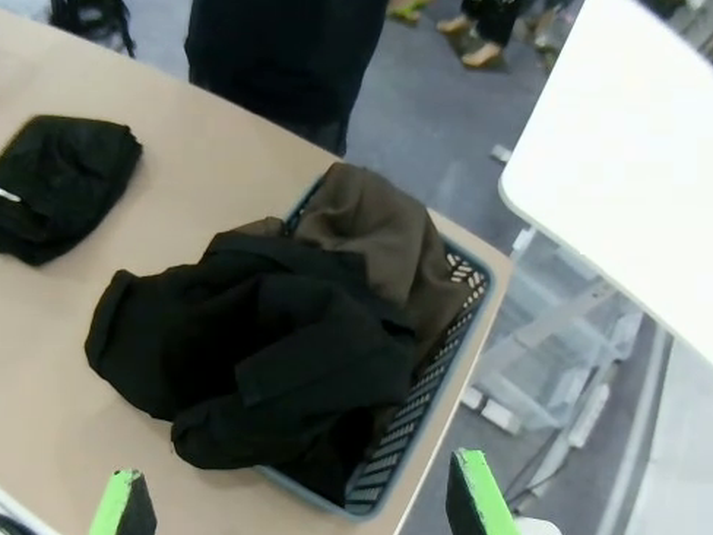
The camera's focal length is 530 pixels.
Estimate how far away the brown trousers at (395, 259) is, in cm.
53.0
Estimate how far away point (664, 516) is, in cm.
134.8
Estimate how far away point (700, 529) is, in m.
1.155
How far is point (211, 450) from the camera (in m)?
0.367
